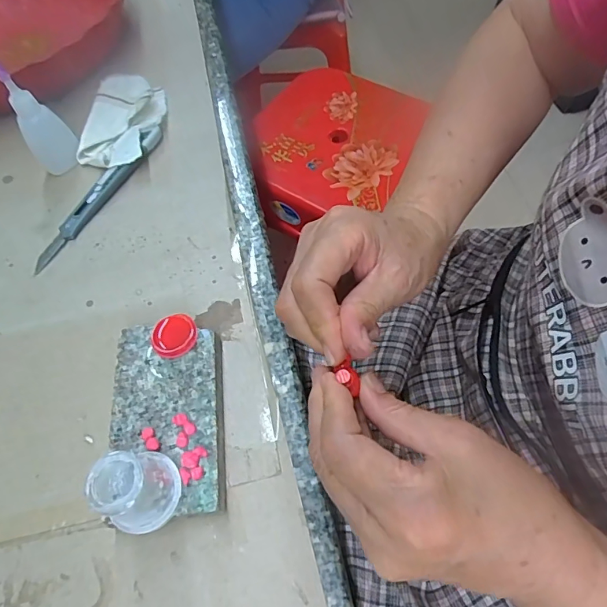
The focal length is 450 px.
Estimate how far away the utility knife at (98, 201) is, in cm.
35.2
